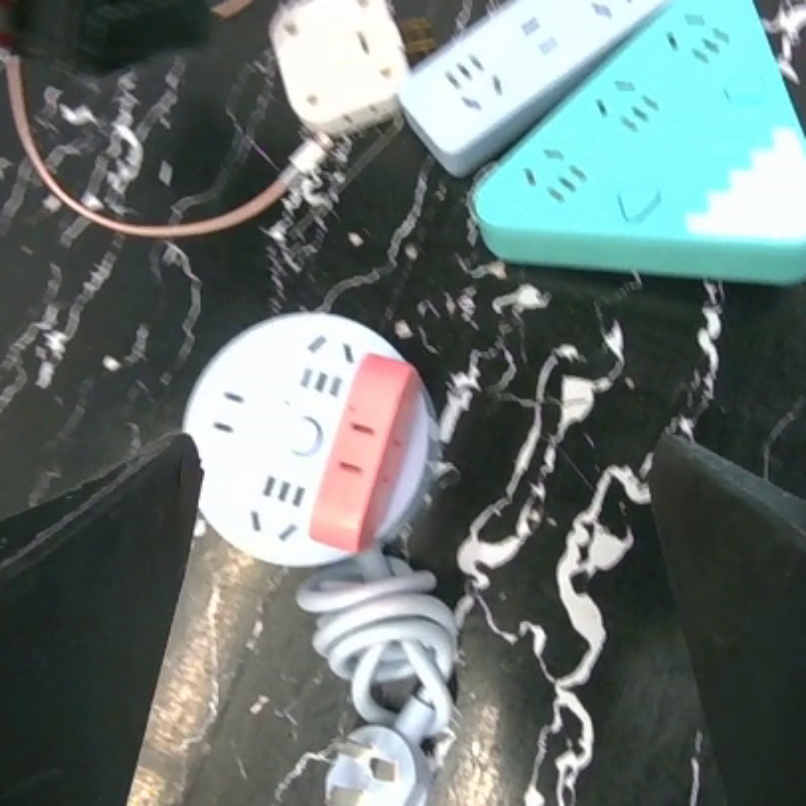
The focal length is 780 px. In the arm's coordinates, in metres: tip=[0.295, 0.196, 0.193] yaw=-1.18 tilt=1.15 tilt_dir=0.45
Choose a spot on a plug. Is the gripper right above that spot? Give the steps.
Plug: at (378, 777)
Going straight down, the gripper lands at: (492, 517)
Error right in the picture: about -0.041 m
Error up in the picture: about -0.091 m
Picture right, in the arm's axes = (cos(yaw), sin(yaw)) = (cos(-1.18), sin(-1.18)) = (0.381, -0.925)
Picture up, in the arm's axes = (-sin(yaw), cos(yaw)) = (0.925, 0.381)
Move = error right * picture right + error up * picture up = -0.041 * (0.381, -0.925) + (-0.091) * (0.925, 0.381) = (-0.100, 0.003) m
New position = tip + move = (0.295, 0.196) + (-0.100, 0.003) = (0.195, 0.199) m
Length of the move = sqrt((-0.100)^2 + 0.003^2) = 0.100 m
Lined up (within 0.02 m)? 0.100 >= 0.02, so no
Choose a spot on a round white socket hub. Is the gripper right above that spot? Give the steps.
Round white socket hub: at (268, 400)
Going straight down, the gripper lands at: (492, 517)
Error right in the picture: about -0.086 m
Error up in the picture: about 0.046 m
Picture right, in the arm's axes = (cos(yaw), sin(yaw)) = (cos(-1.18), sin(-1.18)) = (0.381, -0.925)
Picture up, in the arm's axes = (-sin(yaw), cos(yaw)) = (0.925, 0.381)
Move = error right * picture right + error up * picture up = -0.086 * (0.381, -0.925) + 0.046 * (0.925, 0.381) = (0.010, 0.097) m
New position = tip + move = (0.295, 0.196) + (0.010, 0.097) = (0.305, 0.293) m
Length of the move = sqrt(0.010^2 + 0.097^2) = 0.098 m
Lined up (within 0.02 m)? 0.098 >= 0.02, so no
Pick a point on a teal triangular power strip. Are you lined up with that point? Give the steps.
Teal triangular power strip: at (673, 167)
Going straight down, the gripper lands at: (492, 517)
Error right in the picture: about 0.079 m
Error up in the picture: about 0.129 m
Picture right, in the arm's axes = (cos(yaw), sin(yaw)) = (cos(-1.18), sin(-1.18)) = (0.381, -0.925)
Picture up, in the arm's axes = (-sin(yaw), cos(yaw)) = (0.925, 0.381)
Move = error right * picture right + error up * picture up = 0.079 * (0.381, -0.925) + 0.129 * (0.925, 0.381) = (0.149, -0.024) m
New position = tip + move = (0.295, 0.196) + (0.149, -0.024) = (0.444, 0.172) m
Length of the move = sqrt(0.149^2 + (-0.024)^2) = 0.151 m
Lined up (within 0.02 m)? 0.151 >= 0.02, so no
